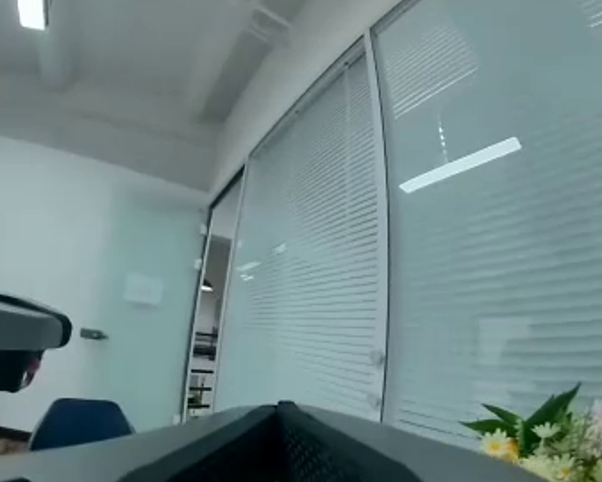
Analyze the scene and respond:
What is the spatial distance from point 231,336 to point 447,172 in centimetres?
117.6

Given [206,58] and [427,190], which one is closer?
[427,190]

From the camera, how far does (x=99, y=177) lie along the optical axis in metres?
1.992

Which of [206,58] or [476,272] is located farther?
[206,58]

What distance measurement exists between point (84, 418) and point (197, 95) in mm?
2569

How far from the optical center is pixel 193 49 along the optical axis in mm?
1950

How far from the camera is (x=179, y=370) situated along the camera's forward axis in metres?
1.957

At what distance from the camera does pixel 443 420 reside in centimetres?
42.0

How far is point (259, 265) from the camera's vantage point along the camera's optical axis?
1215 mm

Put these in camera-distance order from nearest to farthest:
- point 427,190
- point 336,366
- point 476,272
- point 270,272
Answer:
1. point 476,272
2. point 427,190
3. point 336,366
4. point 270,272

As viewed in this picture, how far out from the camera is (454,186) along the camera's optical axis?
0.543m

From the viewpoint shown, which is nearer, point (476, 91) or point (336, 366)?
point (476, 91)

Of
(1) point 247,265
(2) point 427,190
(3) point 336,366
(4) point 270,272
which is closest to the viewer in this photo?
(2) point 427,190

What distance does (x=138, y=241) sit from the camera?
80.92 inches

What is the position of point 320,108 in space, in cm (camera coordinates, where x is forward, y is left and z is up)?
(110.1, -8.8, 56.7)

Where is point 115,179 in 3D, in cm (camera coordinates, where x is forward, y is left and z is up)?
(207.8, 163.9, 58.4)

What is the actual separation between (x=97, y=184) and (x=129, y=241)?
23.66 inches

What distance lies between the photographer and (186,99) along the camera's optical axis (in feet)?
7.655

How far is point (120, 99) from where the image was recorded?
2.274 m

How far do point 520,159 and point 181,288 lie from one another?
2333 millimetres

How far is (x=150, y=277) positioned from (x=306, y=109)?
1.772 m

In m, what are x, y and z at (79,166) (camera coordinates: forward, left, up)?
(1.904, 1.914, 0.697)

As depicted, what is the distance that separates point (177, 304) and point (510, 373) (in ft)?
7.435
